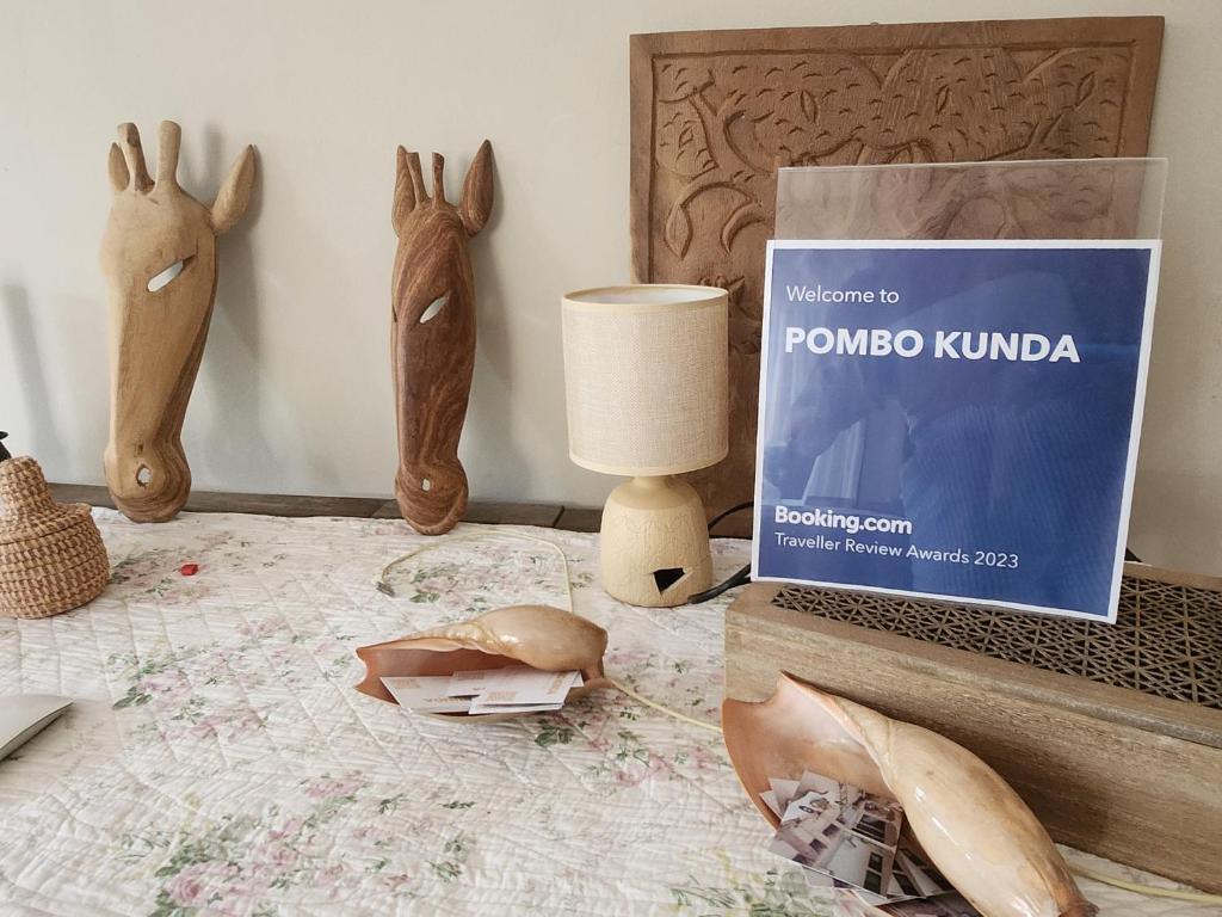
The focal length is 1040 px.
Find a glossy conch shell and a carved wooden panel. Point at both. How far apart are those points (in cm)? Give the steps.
Glossy conch shell: pixel (494, 650), depth ≈ 72.1 cm
Carved wooden panel: pixel (851, 119), depth ≈ 87.7 cm
Difference in the image plane ≈ 50.4 cm
Depth difference = 87.7 - 72.1 = 15.6 cm
Straight-line distance = √(difference in the image plane² + depth difference²) = √(50.4² + 15.6²) = 52.8 cm
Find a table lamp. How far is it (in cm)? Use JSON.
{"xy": [648, 425], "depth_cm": 80.9}
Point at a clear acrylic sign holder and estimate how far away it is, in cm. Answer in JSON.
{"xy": [976, 199], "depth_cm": 65.5}
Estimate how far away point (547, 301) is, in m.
1.011
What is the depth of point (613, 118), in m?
0.943
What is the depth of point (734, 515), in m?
0.995
